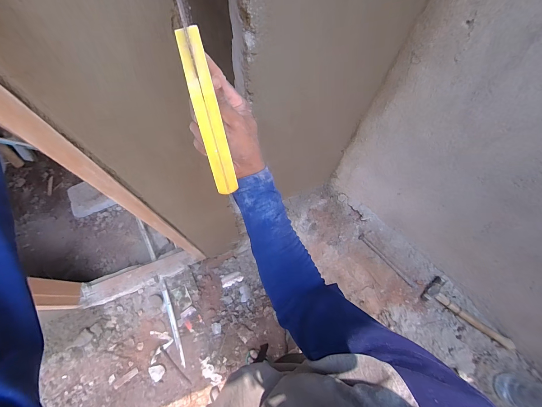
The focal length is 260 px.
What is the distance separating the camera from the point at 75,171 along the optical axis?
0.463 metres

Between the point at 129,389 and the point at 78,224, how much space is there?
1.026m

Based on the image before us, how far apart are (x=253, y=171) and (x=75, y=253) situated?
1.758 m

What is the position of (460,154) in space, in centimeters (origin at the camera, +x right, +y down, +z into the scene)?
(41.0, -10.5, 56.3)

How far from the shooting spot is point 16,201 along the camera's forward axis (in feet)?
5.759

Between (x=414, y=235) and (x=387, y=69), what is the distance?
586 mm

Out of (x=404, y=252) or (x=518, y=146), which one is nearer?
(x=518, y=146)

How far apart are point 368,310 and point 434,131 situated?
2.457ft

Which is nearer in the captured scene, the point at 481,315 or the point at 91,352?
the point at 481,315

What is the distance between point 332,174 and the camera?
0.940m

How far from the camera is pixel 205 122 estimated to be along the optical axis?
0.227 metres

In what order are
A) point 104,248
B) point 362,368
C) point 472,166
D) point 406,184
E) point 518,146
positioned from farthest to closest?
point 104,248, point 406,184, point 472,166, point 518,146, point 362,368

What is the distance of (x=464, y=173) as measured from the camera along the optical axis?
58.9 cm

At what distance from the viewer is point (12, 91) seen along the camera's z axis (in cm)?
31.0

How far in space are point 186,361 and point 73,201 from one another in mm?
1202

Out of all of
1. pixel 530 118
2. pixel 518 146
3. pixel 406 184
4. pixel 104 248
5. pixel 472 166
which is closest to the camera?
pixel 530 118

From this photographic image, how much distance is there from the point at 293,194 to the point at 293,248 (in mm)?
638

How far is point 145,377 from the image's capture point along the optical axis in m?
1.272

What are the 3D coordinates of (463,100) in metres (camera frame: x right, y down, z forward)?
(0.355, -0.190, 0.480)

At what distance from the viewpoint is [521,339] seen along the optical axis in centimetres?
78.4

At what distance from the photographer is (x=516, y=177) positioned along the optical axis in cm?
51.5

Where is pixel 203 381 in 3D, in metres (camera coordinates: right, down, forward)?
(-0.332, 0.879, 1.285)

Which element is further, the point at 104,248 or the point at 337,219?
the point at 104,248
